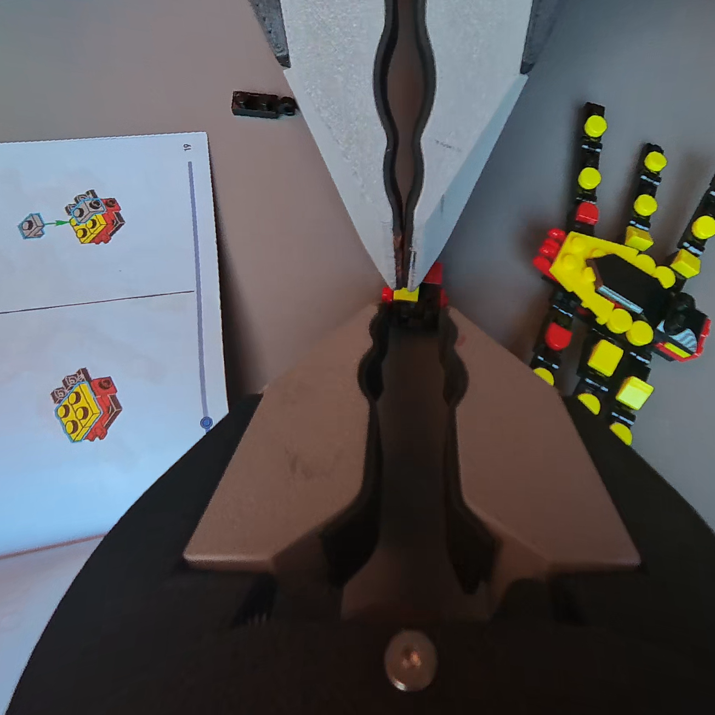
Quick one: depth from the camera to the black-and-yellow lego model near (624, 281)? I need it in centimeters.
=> Roughly 13.5 cm.
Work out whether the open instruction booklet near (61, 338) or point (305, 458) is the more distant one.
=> The open instruction booklet near (61, 338).
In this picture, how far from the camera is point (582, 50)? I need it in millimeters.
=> Roughly 184 mm.
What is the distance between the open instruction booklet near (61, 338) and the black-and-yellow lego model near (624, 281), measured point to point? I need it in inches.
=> Roughly 7.0 in.
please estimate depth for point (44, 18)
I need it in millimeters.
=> Roughly 179 mm.
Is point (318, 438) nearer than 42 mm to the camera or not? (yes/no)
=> No.
